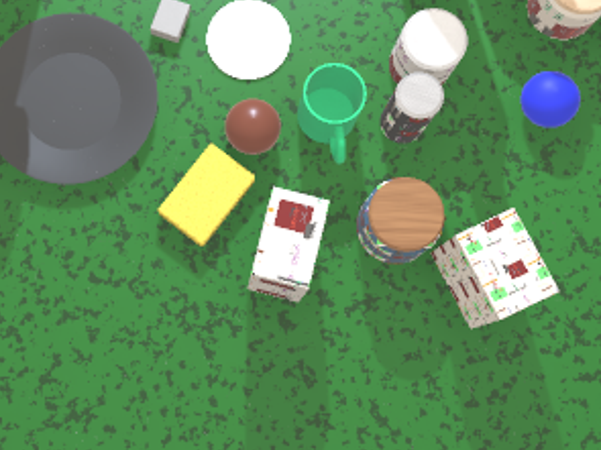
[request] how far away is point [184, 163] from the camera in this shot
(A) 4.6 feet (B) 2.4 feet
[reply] A
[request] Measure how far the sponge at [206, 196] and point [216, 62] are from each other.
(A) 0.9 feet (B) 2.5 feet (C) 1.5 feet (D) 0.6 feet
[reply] D
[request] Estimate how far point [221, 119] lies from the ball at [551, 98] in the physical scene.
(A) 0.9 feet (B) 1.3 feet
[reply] B
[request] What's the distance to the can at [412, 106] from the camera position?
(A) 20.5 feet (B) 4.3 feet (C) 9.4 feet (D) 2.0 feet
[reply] B
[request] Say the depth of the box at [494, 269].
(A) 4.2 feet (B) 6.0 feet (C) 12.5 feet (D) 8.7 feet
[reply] A
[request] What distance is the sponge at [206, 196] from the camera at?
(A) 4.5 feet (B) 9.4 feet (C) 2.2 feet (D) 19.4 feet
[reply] A
